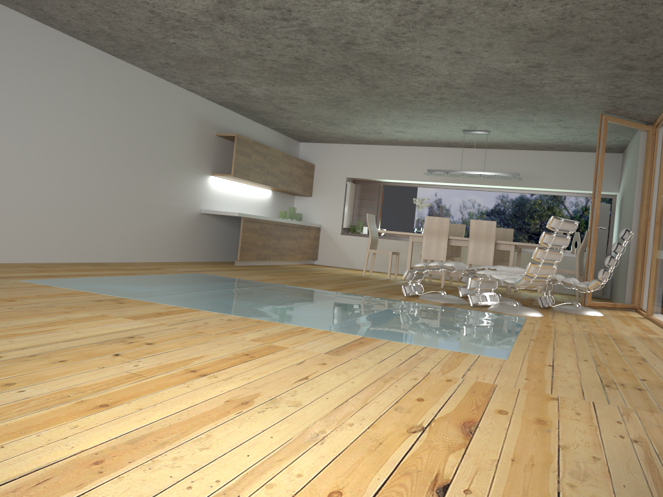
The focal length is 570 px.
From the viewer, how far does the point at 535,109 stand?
7.30 metres

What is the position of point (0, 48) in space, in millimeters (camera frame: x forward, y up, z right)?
(5424, 1725, -3130)

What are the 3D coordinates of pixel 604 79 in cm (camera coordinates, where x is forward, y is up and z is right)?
(586, 155, 278)

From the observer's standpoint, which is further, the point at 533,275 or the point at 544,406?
the point at 533,275

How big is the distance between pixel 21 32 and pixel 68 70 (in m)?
0.65

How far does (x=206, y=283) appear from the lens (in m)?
5.59

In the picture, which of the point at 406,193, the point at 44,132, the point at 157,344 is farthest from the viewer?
the point at 406,193

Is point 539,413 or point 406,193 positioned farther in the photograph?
point 406,193

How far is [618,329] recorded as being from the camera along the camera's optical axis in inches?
201

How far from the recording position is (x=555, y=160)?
32.8 ft

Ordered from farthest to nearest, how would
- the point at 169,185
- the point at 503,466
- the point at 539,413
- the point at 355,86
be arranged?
1. the point at 169,185
2. the point at 355,86
3. the point at 539,413
4. the point at 503,466

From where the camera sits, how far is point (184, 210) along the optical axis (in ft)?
27.3

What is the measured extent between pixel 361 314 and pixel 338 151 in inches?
290

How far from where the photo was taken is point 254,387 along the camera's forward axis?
6.81ft

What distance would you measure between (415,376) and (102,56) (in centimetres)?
574

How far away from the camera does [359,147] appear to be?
11319mm

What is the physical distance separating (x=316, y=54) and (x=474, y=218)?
5917 mm

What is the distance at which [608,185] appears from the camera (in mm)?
7194

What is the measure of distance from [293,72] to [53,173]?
2.87 m

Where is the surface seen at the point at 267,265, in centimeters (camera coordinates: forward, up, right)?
(968, -57, -108)

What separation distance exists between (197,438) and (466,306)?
470 centimetres

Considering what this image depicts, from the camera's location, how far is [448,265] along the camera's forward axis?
602 cm

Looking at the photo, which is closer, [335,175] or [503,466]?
[503,466]
